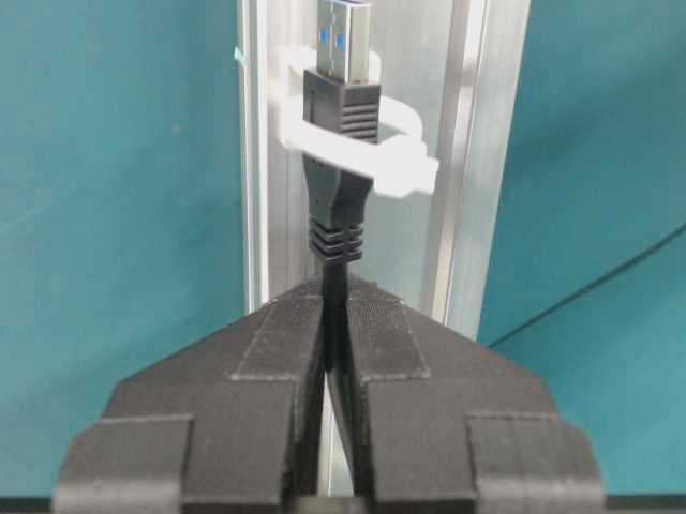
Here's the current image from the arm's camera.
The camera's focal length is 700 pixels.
Input: From this vantage point, how far off is the silver rail seen at (482, 161)? No need to be exact. Reply in plain English.
Output: 7 inches from the camera.
Input: Is pixel (619, 312) more remote from the camera than pixel (572, 21)? Write 1 for yes and 0 for no.
Output: 1
Input: How far back from the lens is pixel (39, 435)? No need to be exact. Reply in plain English.
Output: I'd estimate 8 inches.
Input: Estimate how far pixel (84, 263) lies from the silver rail seen at (482, 161) in the physical scene. No need to be exact. Reply in plain English.
Output: Best guess: 4 inches.
